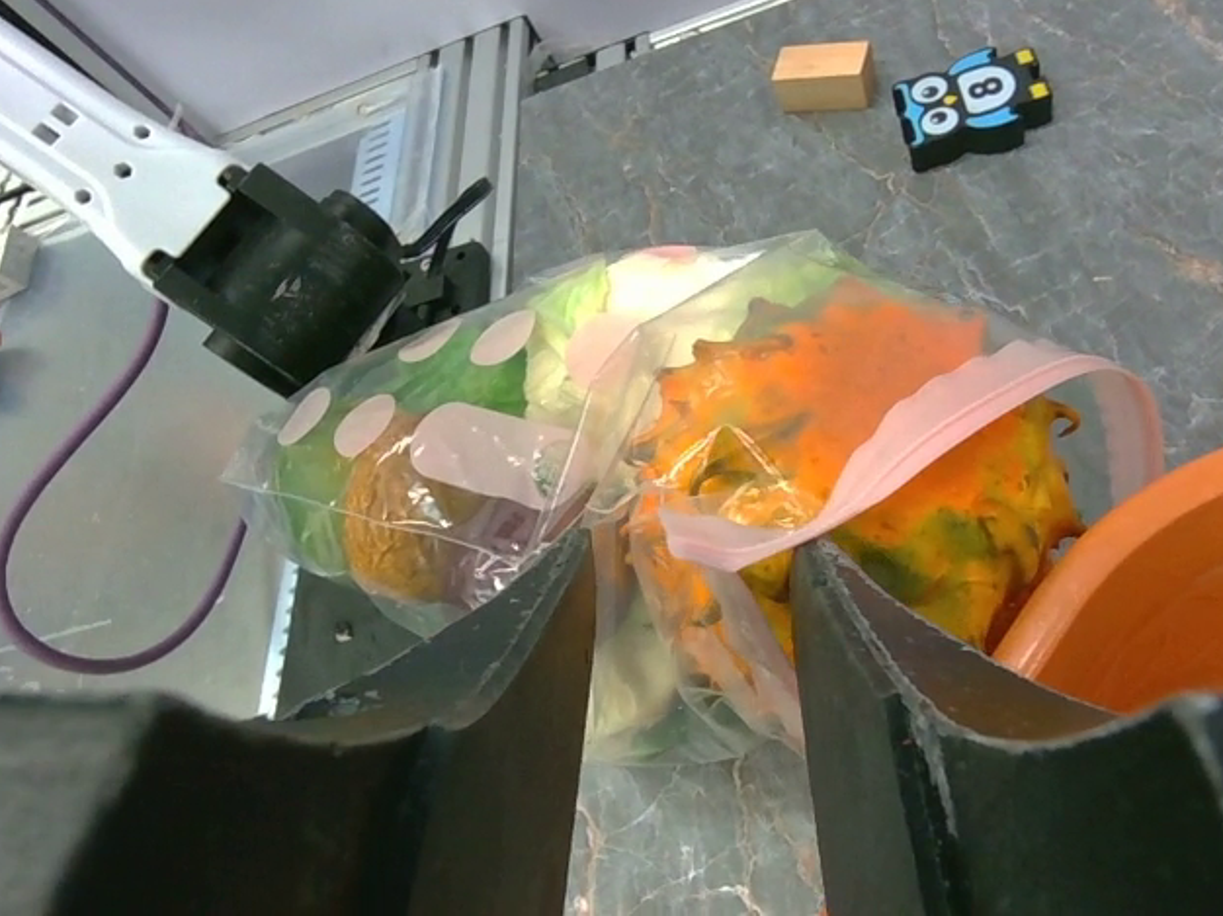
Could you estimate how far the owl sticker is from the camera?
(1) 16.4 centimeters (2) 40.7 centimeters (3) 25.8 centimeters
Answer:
2
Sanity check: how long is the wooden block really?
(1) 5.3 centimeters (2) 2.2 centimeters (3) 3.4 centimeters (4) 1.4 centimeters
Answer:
1
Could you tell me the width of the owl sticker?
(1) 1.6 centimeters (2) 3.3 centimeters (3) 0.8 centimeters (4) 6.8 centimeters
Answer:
4
